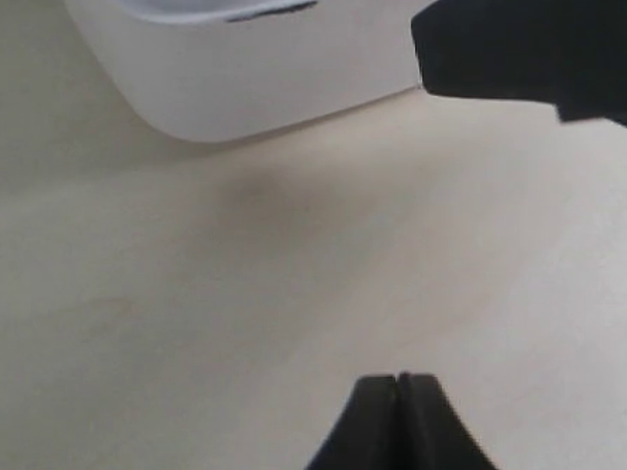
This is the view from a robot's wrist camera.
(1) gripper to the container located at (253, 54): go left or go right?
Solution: left
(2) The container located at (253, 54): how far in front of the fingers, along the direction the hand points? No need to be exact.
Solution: 72 millimeters
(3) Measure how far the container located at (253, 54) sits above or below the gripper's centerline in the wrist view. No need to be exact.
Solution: 55 millimeters up
